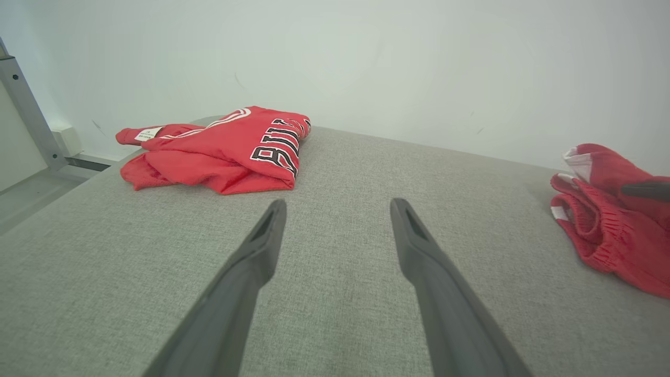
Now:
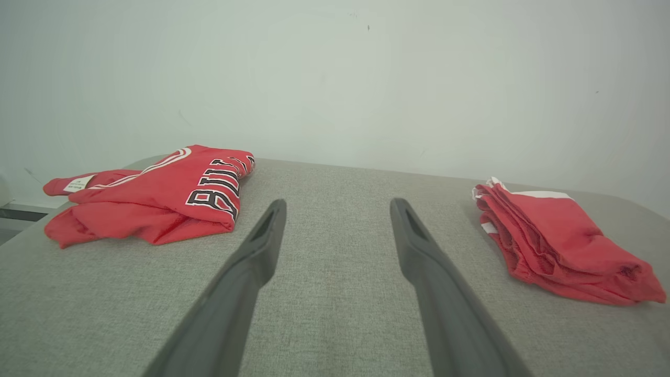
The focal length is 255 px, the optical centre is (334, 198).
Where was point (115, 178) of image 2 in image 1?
[182, 131]
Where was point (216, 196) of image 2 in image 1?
[279, 153]
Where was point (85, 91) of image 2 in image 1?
[149, 50]
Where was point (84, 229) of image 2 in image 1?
[156, 174]
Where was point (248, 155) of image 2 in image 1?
[305, 118]
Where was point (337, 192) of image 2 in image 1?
[393, 163]
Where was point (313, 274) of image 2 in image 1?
[372, 238]
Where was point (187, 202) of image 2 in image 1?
[252, 157]
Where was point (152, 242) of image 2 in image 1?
[218, 191]
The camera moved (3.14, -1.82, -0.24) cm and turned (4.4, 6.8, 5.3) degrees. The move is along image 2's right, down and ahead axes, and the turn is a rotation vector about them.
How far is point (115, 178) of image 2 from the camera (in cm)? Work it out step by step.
In image 1: (182, 131)
Lens distortion: too large to triangulate
Depth ≈ 32.5 cm
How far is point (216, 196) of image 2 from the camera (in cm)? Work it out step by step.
In image 1: (279, 153)
Lens distortion: small
Corrected for the turn = (279, 153) rotated by (-4.4, -6.8, -5.3) degrees = (244, 179)
Disparity in x = 244 − 216 = 28 px
Pixels from centre = 244 − 334 = -90 px
Depth = (focal length × move right − pixels from centre × move ahead) ÷ disparity = (255 × 3.14 − (-90) × (-0.24)) ÷ 28 = (800.7 − 21.6) ÷ 28 = 779.1 ÷ 28 = 27.8 cm
